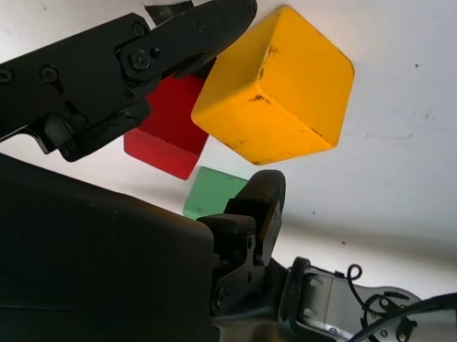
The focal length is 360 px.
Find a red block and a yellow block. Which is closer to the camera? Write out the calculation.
Red block: pixel (169, 142), depth ≈ 19.5 cm
Yellow block: pixel (273, 97), depth ≈ 13.3 cm
Comparison: 13.3 < 19.5
Closer to the camera: yellow block
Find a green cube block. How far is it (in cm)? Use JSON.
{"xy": [214, 188], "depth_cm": 32.6}
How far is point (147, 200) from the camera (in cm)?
53.0
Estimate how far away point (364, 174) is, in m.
0.242
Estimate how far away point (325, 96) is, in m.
0.148
